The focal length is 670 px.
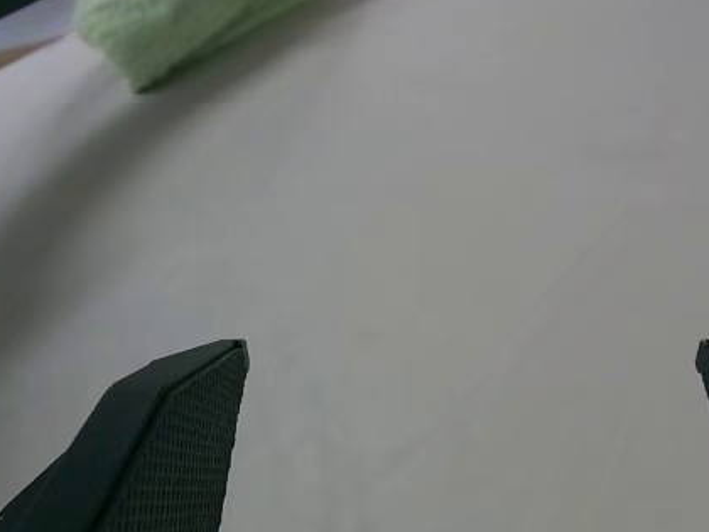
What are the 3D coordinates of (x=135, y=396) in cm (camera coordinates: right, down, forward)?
(-2.4, 1.5, 7.6)

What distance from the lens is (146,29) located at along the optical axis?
43.1 centimetres

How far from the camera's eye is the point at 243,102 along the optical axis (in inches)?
15.58

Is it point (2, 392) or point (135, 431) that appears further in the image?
point (2, 392)

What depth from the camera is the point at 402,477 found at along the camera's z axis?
7.14 inches

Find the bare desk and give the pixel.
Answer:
(515,223)

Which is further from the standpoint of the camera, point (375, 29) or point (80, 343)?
point (375, 29)

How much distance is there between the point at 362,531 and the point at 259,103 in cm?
27.5

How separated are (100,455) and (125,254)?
0.835ft

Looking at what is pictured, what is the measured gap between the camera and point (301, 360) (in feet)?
0.73

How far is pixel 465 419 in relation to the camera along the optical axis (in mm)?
188

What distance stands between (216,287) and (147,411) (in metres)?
0.20

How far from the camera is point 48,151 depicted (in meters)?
0.42

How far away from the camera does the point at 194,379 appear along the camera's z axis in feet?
0.27

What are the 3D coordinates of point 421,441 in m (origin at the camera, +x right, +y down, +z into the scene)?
(0.019, 0.050, 0.187)

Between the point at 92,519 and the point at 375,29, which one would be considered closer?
the point at 92,519

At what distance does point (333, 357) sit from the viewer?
0.22 m

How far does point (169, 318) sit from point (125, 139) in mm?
179
